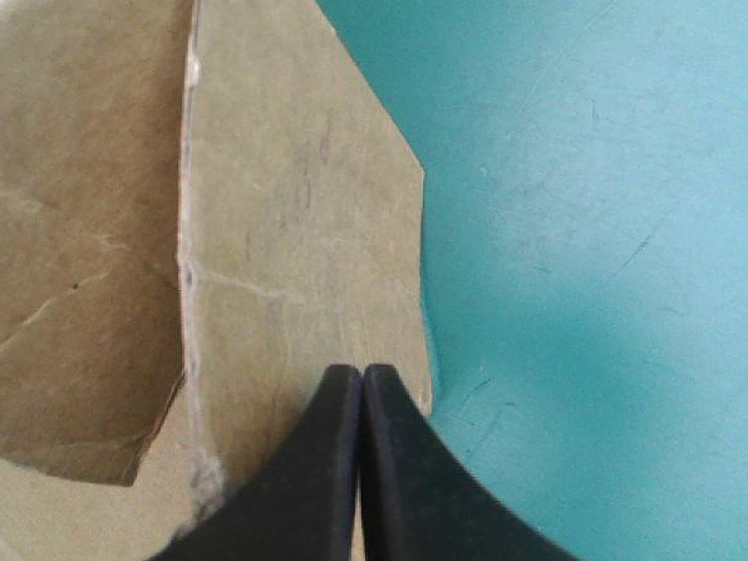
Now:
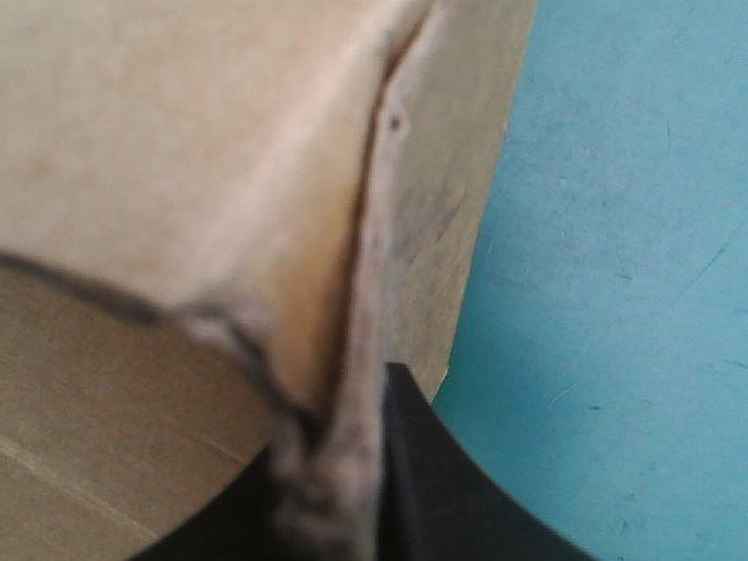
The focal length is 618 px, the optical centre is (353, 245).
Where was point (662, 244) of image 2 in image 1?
[582, 235]
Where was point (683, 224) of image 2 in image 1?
[605, 213]
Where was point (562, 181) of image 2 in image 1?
[483, 169]
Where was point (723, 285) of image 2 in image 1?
[645, 279]
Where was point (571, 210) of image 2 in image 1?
[491, 199]
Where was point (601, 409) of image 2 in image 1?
[515, 405]
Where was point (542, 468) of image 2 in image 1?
hidden
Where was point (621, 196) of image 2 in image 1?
[542, 184]
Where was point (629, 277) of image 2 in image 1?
[547, 270]
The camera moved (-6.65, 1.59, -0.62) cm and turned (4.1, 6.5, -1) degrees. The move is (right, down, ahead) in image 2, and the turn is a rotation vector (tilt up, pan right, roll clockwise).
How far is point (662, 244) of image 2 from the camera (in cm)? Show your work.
In image 1: (582, 235)
Lens distortion: small
Without the rotation = (582, 235) rotated by (-4.1, -6.5, 1) degrees = (505, 282)
Parallax in x = 505 - 662 = -157 px
Pixels from centre = 505 - 353 = 152 px
Depth = (focal length * move right - pixels from centre * move ahead) / parallax = (618 * (-6.65) - 152 * (-0.62)) / (-157) = (-4109.7 - (-94.24)) / (-157) = -4015.46 / (-157) = 25.6 cm
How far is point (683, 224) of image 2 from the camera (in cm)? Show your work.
In image 1: (605, 213)
Lens distortion: small
Without the rotation = (605, 213) rotated by (-4.1, -6.5, 1) degrees = (526, 261)
Parallax in x = 526 - 683 = -157 px
Pixels from centre = 526 - 353 = 173 px
Depth = (focal length * move right - pixels from centre * move ahead) / parallax = (618 * (-6.65) - 173 * (-0.62)) / (-157) = (-4109.7 - (-107.26)) / (-157) = -4002.44 / (-157) = 25.5 cm
